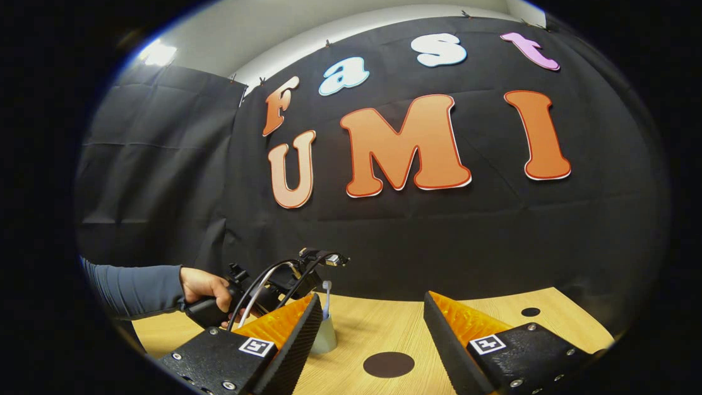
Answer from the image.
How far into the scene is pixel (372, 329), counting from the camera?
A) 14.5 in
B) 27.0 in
A
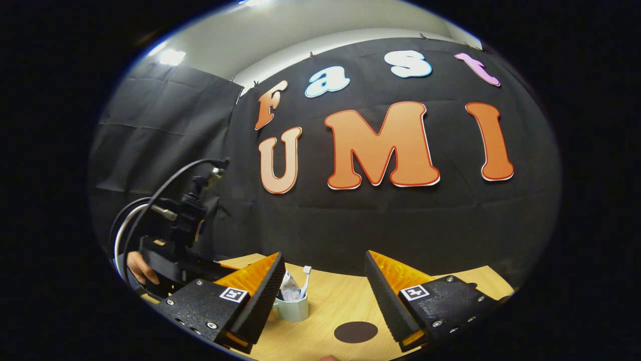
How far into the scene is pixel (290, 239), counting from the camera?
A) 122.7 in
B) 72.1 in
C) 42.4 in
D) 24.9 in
D
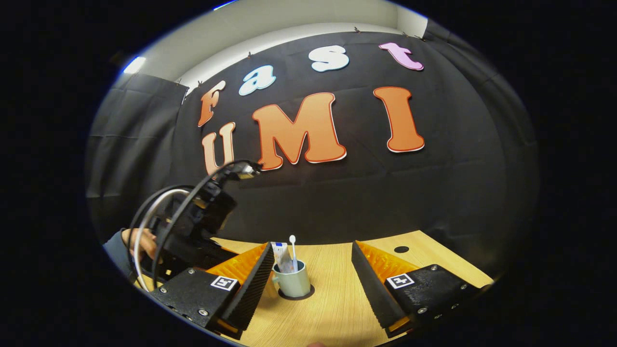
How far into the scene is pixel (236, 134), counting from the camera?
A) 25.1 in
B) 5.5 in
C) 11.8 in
A
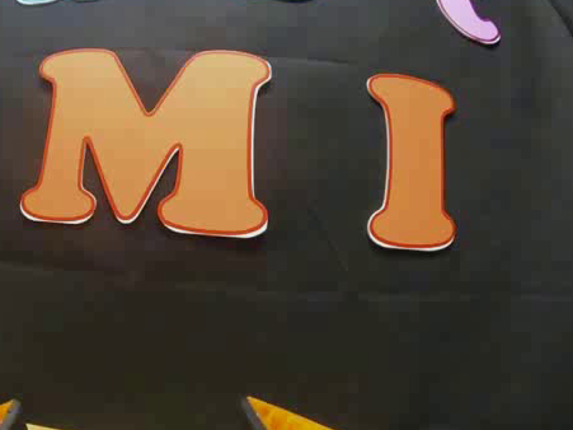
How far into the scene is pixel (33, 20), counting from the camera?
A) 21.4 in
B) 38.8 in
A
